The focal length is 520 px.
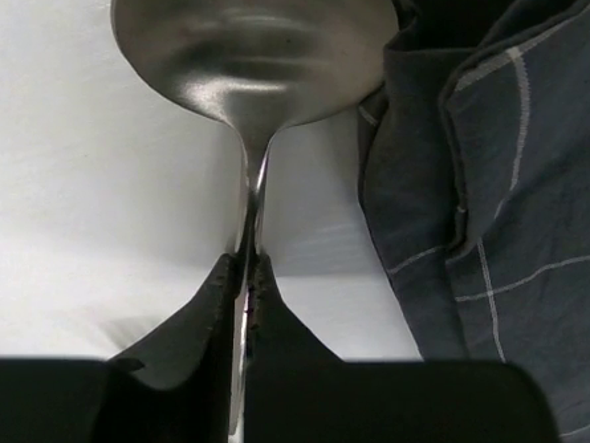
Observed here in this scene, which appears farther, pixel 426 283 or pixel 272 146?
pixel 426 283

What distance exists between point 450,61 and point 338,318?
0.096 meters

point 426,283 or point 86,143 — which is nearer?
point 86,143

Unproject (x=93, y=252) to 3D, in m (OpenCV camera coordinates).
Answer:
(-0.058, 0.009, 0.146)

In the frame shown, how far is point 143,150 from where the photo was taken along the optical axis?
4.67 inches

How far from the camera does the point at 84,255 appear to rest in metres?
0.147

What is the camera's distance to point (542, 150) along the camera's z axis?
107mm

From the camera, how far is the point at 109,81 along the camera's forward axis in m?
0.106

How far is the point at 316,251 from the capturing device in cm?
14.2

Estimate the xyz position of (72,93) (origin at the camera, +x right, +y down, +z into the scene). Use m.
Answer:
(-0.048, -0.027, 0.108)

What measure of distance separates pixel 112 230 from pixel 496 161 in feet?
0.317

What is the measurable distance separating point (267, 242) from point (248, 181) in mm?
25

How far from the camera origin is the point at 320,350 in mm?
84

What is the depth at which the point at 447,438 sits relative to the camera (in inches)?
1.26

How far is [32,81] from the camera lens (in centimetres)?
10.6

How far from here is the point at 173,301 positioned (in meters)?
0.161

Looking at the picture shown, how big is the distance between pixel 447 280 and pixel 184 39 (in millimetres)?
91

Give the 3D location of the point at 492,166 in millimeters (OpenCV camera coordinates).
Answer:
(39, -11, 106)

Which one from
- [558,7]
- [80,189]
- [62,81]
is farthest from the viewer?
[80,189]

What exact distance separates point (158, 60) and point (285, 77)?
24 millimetres

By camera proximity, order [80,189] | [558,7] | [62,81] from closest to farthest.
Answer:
1. [558,7]
2. [62,81]
3. [80,189]

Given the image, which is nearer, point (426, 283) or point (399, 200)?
point (399, 200)

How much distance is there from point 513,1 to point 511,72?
0.039ft
